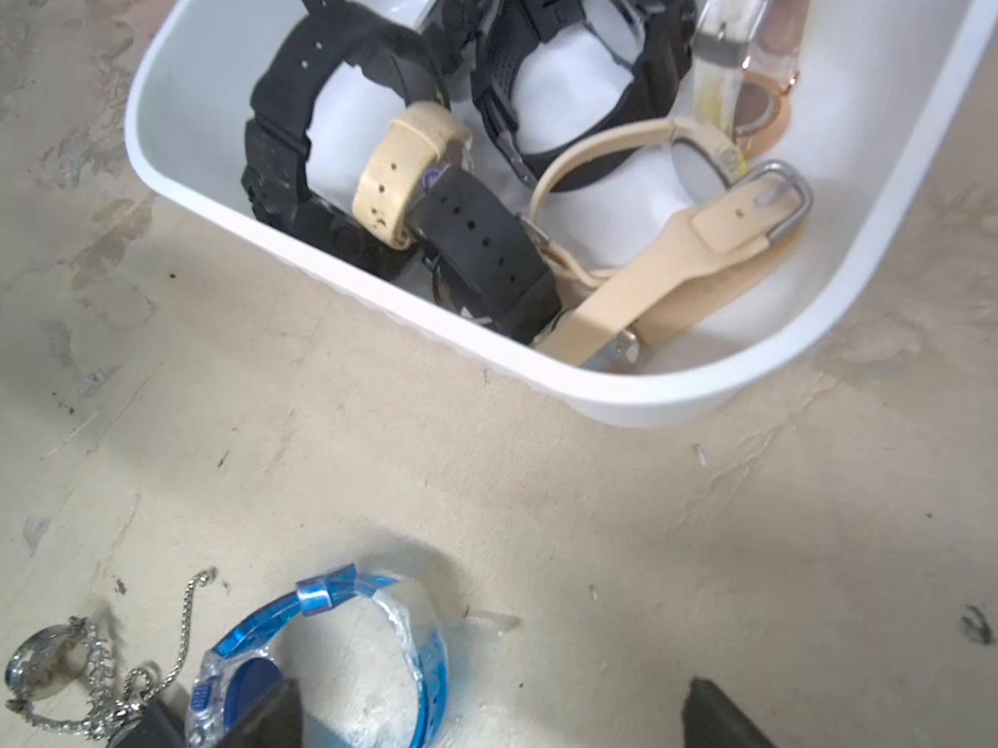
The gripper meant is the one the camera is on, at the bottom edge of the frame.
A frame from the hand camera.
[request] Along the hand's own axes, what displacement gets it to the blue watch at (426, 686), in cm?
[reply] left 2.1, then down 4.1, then forward 3.9
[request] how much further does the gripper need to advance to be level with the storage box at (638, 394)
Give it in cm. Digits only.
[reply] 3.5
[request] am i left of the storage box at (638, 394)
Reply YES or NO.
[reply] YES
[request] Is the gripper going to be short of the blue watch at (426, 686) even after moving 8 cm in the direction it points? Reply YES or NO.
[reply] NO
